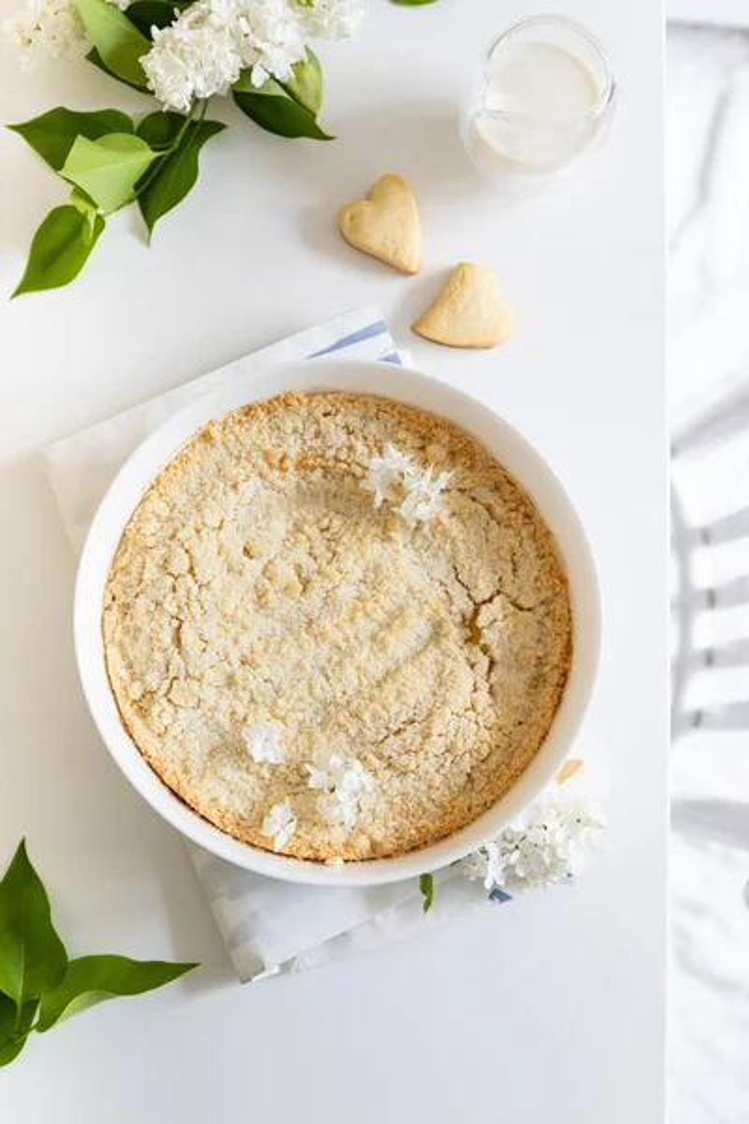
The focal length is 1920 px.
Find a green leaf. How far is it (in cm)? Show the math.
Position in the image: (103, 984)
Opposite edges: (42, 1003), (197, 965)
Apparent size = sqrt((197 - 42)**2 + (1003 - 965)**2) = 160 px
Real size ~ 8.5 cm
Distance = focal length * real size / apparent size = 1920 * 8.5 / 160 = 102.0 cm
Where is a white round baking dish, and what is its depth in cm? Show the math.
Position in the image: (409, 396)
Opposite edges: (75, 647), (592, 561)
Apparent size = sqrt((592 - 75)**2 + (647 - 561)**2) = 524 px
Real size ~ 26.8 cm
Distance = focal length * real size / apparent size = 1920 * 26.8 / 524 = 98.2 cm
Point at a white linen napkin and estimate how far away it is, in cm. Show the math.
Position in the image: (236, 892)
Opposite edges: (191, 381), (326, 960)
Apparent size = sqrt((326 - 191)**2 + (960 - 381)**2) = 595 px
Real size ~ 31.7 cm
Distance = focal length * real size / apparent size = 1920 * 31.7 / 595 = 102.3 cm
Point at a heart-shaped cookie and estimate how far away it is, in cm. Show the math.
Position in the image: (384, 223)
Opposite edges: (369, 188), (411, 272)
Apparent size = sqrt((411 - 369)**2 + (272 - 188)**2) = 94 px
Real size ~ 5.1 cm
Distance = focal length * real size / apparent size = 1920 * 5.1 / 94 = 104.2 cm
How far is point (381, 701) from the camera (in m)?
0.987
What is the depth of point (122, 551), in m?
0.989
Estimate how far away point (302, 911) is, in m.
1.024
